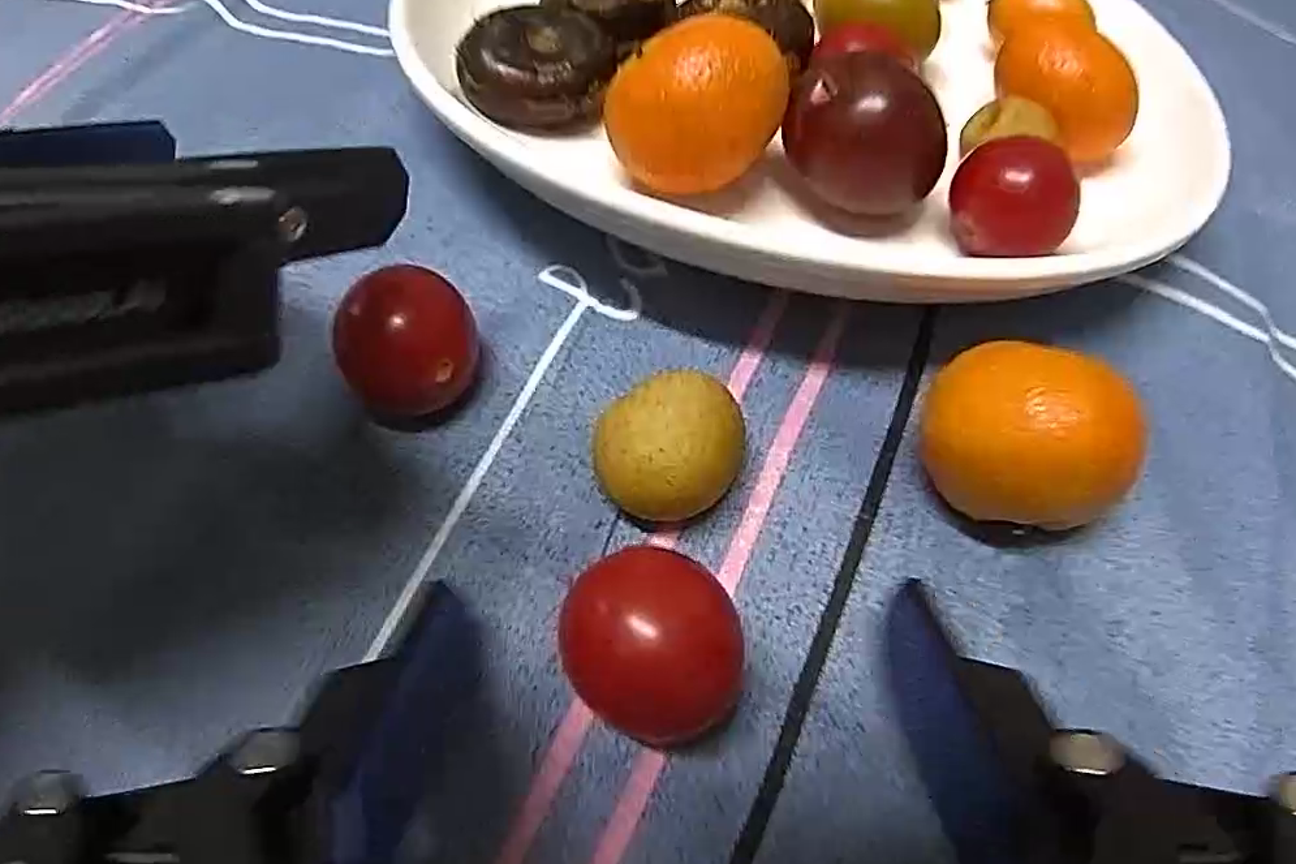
(1) Which piece, right or left, would the yellow-green fruit located at (671, 439) land in if the picture were sliced top to bottom at a point between the orange located at (1033, 434) and the yellow-green fruit located at (671, 439)?
Solution: left
(2) If some code reports x(the orange located at (1033, 434)) < x(the red tomato located at (649, 633)) for this photo, which way across the image, right or left, does its x-axis run?
Solution: left
(3) If you slide a sheet of paper down over the printed photo from its top edge, which of the orange located at (1033, 434) or the red tomato located at (649, 633) gets hidden first?
Solution: the orange
(4) Sliding a ruler held flat across the picture from its bottom edge upward, which of the red tomato located at (649, 633) or the yellow-green fruit located at (671, 439) does the ruler reach first?
Solution: the red tomato
